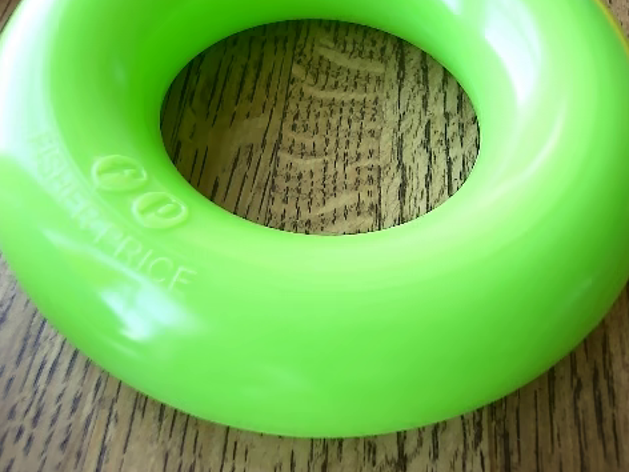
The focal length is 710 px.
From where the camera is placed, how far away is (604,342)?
90mm

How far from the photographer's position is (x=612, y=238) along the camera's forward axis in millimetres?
79

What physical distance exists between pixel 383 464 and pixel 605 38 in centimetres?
6.0

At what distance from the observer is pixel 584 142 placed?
0.271 ft

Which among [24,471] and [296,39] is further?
[296,39]

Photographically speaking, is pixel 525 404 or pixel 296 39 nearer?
pixel 525 404

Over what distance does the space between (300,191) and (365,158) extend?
0.039 feet

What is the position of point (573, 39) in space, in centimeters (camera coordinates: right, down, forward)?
(3.3, -2.5, 9.0)

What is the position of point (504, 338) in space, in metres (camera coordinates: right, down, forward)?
(0.019, 0.010, 0.073)

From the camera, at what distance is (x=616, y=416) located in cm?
8.5

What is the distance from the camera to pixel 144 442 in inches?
3.50

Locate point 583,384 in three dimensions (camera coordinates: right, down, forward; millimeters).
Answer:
(32, 18, 87)

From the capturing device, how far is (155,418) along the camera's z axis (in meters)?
0.091

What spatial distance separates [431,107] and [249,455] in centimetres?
6.1

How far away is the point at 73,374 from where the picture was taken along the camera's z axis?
0.310 ft

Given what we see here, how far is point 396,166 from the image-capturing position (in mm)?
109

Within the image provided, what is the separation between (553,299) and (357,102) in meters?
0.053

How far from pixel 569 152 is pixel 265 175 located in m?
0.045

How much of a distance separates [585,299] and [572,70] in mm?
30

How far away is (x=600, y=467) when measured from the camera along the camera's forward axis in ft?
0.269

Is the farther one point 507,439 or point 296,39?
point 296,39
